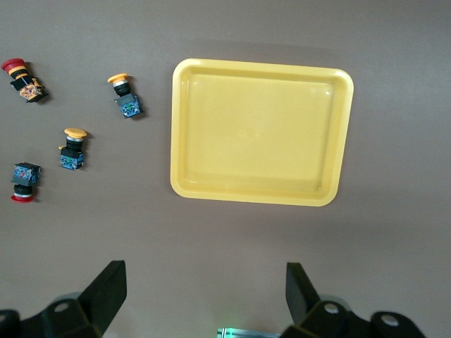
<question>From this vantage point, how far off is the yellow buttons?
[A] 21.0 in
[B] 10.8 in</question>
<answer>A</answer>
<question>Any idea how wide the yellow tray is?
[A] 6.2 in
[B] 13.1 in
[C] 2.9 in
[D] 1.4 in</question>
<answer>B</answer>
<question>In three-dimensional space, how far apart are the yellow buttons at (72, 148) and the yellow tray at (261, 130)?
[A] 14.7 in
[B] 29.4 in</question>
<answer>A</answer>
